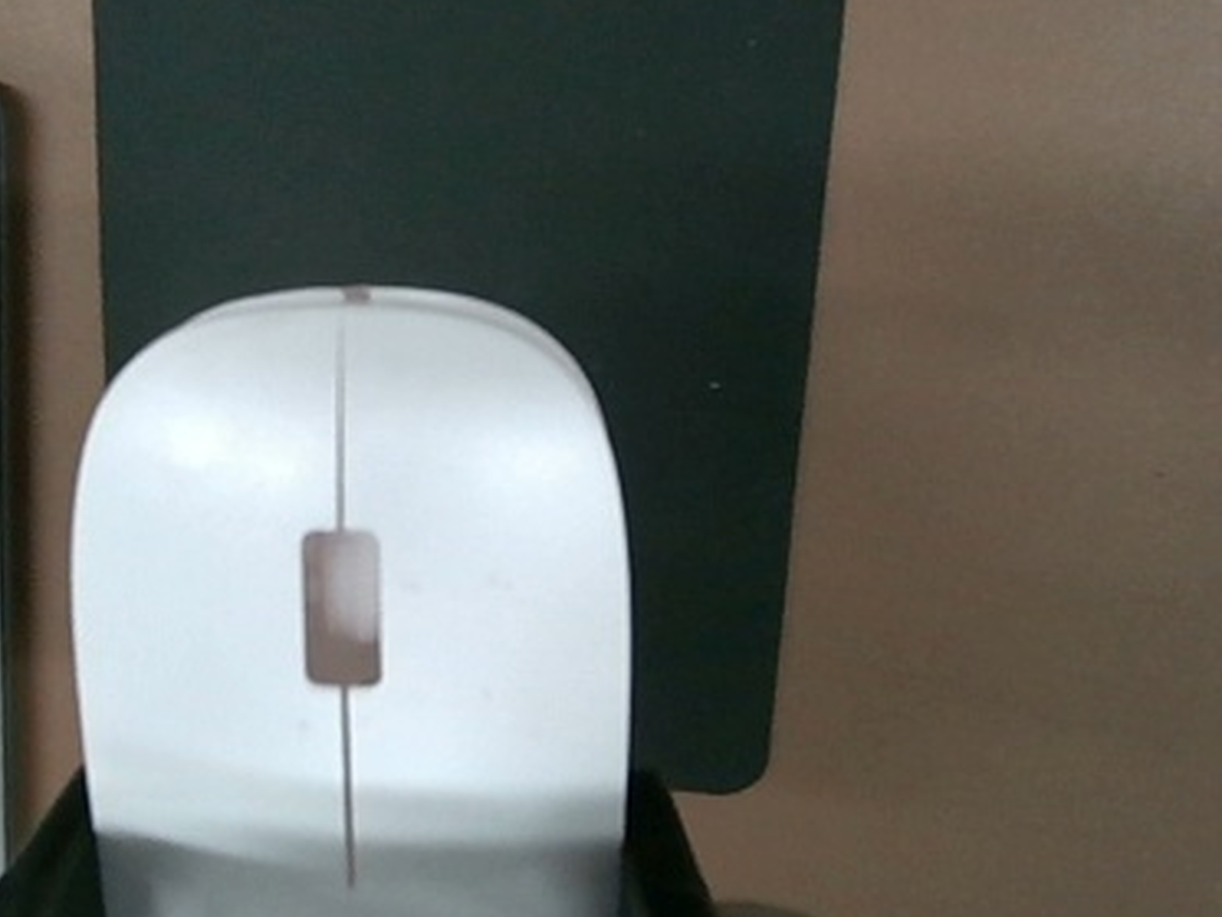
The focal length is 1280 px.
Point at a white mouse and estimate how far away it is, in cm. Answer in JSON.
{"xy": [353, 527], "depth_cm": 12.6}
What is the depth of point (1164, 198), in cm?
26.5
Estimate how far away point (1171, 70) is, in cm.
25.9
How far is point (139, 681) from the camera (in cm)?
13.1
